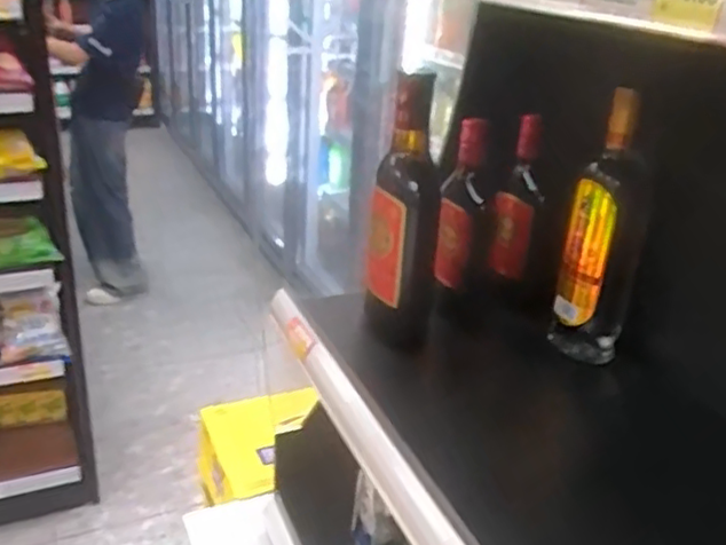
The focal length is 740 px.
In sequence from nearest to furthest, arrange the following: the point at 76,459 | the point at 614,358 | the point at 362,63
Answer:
the point at 614,358
the point at 76,459
the point at 362,63

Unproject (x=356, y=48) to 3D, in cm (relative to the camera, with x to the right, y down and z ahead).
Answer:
(-2.2, -77.9, 258.0)

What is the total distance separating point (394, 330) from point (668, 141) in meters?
0.303

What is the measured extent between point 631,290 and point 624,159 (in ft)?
0.409

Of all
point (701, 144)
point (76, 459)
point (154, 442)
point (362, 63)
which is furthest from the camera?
point (362, 63)

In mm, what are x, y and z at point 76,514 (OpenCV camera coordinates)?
(-704, 594, 1819)

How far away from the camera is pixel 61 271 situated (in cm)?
169.6

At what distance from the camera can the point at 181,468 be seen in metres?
1.994

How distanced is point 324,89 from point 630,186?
225.2 cm

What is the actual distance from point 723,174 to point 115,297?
2.444m

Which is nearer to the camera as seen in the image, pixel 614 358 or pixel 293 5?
pixel 614 358

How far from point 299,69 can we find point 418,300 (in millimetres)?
2135

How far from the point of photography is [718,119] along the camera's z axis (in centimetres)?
61.6

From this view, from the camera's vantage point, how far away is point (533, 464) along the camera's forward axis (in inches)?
28.47

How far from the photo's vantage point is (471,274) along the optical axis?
29.82 inches

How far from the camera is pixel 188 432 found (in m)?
2.170

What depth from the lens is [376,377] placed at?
28.89 inches

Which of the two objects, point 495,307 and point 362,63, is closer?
point 495,307

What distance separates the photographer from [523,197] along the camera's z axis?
30.90 inches

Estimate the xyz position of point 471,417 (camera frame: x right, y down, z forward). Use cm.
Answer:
(10.6, 14.2, 72.8)

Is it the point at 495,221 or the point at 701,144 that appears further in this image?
the point at 495,221

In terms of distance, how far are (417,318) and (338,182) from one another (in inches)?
84.57

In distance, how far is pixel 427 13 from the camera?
2.012 meters
